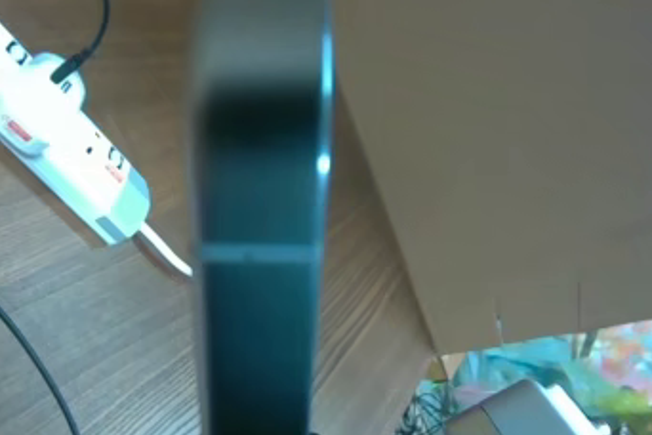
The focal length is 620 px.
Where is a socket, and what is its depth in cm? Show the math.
Position in the image: (31, 111)
Endpoints: (9, 150), (79, 77)
Span in pixels = sqrt((79 - 9)**2 + (150 - 77)**2) = 101 px
Physical span ~ 7.2 cm
Depth = focal length * physical span / span in pixels = 620 * 7.2 / 101 = 44.2 cm
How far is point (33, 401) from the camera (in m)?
0.423
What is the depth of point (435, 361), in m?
0.982
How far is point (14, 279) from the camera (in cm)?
43.2
